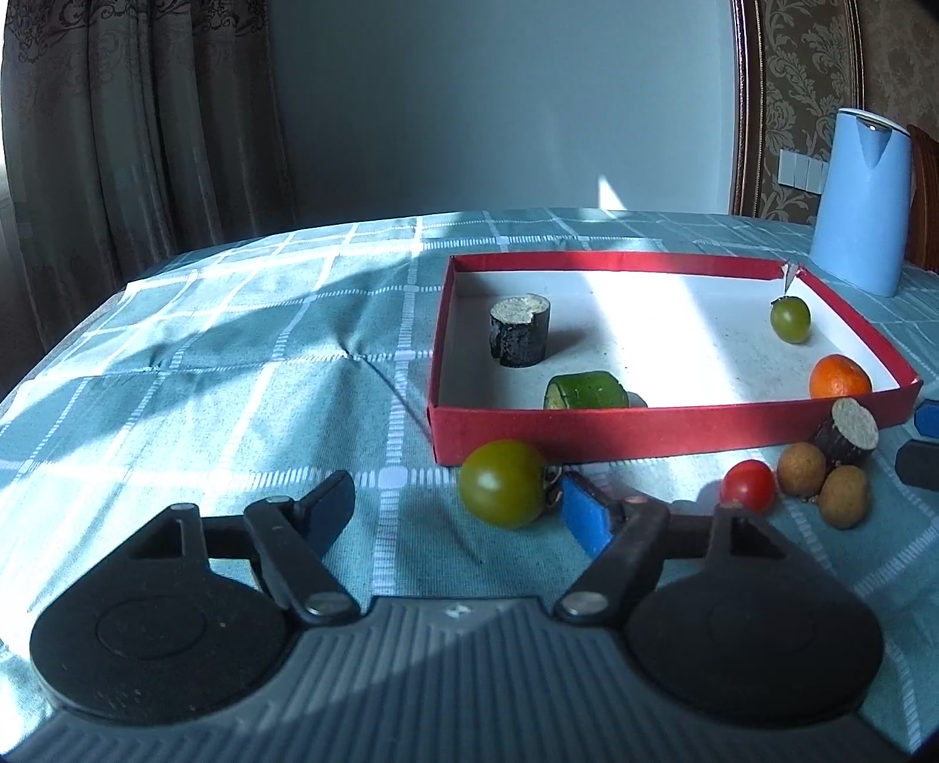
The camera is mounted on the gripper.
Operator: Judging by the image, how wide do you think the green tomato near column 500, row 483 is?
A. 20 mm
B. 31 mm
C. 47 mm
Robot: B. 31 mm
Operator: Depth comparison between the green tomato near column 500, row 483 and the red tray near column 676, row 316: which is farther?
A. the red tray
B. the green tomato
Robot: A. the red tray
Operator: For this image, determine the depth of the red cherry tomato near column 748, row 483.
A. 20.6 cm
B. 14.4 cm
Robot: B. 14.4 cm
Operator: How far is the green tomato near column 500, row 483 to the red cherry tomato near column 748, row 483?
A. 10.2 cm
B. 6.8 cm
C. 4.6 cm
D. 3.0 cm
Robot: A. 10.2 cm
